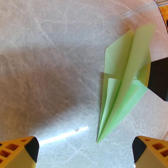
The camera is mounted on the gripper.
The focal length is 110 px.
Q1. Does reaching the paper plane near (119, 93) mean moving the hand left or right? Use a full sentence.
A1. The paper plane near (119, 93) lies to the gripper's right.

Q2. How far ahead, along the approach direction, is the paper plane near (119, 93) from the gripper fingers? Report lengths in centimetres. No need to be exact. Use a full sentence.
A2. Along the gripper's pointing direction, the paper plane near (119, 93) lies ahead of the fingertips by 8 centimeters.

